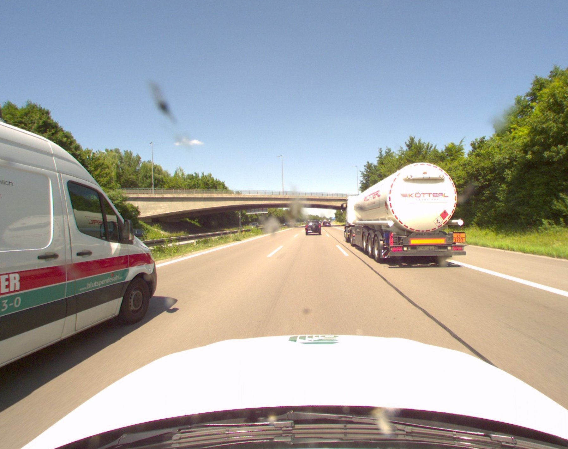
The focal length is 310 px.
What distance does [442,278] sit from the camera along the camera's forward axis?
7738 mm

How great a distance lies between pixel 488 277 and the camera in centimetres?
761

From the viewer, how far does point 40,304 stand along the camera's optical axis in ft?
10.5

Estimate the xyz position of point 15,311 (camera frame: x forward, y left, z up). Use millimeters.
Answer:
(3059, 2445, -783)

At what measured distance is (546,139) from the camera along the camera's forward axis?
50.8 ft

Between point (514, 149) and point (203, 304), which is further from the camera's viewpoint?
point (514, 149)

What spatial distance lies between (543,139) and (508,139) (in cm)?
786

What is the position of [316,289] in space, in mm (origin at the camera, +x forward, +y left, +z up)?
(6863, -763, -1443)

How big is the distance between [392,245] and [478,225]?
19757 millimetres

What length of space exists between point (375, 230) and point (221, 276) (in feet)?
22.5

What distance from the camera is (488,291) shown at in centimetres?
610

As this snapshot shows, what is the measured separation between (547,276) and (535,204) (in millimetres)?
13533

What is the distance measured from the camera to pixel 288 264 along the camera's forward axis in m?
11.2

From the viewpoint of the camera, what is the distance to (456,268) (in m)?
9.22

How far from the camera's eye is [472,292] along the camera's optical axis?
6.10m

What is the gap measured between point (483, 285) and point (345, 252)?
8.37 metres

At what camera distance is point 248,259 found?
504 inches

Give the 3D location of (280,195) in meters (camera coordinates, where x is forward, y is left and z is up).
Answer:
(76.12, 0.35, 7.18)

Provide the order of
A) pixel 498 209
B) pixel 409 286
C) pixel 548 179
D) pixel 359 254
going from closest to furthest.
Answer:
pixel 409 286
pixel 359 254
pixel 548 179
pixel 498 209

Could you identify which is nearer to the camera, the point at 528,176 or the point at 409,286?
the point at 409,286

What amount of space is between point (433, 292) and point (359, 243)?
9066mm

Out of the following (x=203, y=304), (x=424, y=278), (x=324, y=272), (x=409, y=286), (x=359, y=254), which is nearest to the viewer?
(x=203, y=304)

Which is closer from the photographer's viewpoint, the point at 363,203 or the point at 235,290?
the point at 235,290
